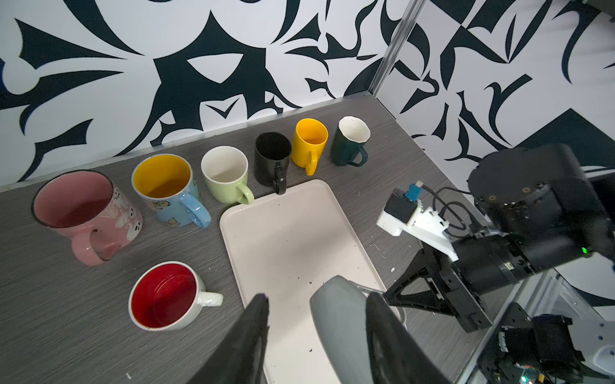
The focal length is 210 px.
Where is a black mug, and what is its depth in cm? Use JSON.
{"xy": [274, 148], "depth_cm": 51.1}
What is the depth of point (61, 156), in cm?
42.8
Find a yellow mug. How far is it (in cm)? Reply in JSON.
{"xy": [310, 132], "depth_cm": 55.6}
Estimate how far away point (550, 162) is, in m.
0.165
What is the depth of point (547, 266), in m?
0.205
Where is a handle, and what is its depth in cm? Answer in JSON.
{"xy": [201, 219], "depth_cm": 37.0}
